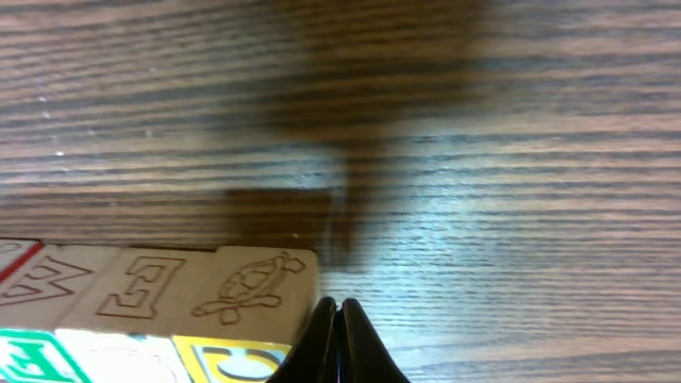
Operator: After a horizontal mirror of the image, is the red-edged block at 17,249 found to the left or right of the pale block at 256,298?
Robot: Right
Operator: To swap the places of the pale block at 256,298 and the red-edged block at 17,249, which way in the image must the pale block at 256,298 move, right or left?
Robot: Left
